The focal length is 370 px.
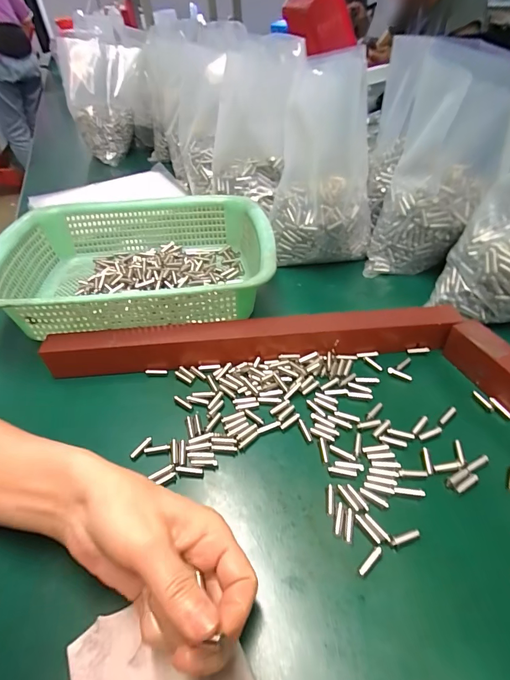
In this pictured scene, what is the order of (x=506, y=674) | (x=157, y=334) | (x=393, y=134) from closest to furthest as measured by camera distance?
(x=506, y=674) < (x=157, y=334) < (x=393, y=134)

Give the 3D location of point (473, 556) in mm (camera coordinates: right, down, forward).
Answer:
(150, 149, 252)

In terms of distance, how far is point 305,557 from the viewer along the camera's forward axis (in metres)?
0.241

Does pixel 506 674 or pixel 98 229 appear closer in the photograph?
pixel 506 674

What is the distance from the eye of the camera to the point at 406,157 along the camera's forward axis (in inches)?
17.16

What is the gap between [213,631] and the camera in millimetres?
161

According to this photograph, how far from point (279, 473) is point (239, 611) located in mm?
113

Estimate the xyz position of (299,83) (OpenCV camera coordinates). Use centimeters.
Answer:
(4.7, -26.8, 38.4)

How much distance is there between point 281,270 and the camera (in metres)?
0.497

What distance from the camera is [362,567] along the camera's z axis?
0.764ft

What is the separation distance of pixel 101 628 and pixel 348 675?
0.142 meters

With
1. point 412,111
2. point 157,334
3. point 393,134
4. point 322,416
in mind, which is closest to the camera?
point 322,416

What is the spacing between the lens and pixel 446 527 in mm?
259

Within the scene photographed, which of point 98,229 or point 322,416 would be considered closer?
point 322,416

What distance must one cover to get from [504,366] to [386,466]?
0.441 ft

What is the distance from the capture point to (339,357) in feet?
1.196

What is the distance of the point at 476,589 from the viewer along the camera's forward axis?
240 millimetres

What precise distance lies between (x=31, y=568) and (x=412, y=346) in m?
0.360

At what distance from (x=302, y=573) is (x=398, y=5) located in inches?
70.19

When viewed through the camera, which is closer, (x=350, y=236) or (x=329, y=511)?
(x=329, y=511)

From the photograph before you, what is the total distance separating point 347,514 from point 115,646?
16.0 cm

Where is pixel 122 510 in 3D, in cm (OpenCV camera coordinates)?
(-6.8, 8.8, 18.9)

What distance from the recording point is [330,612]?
0.720 ft
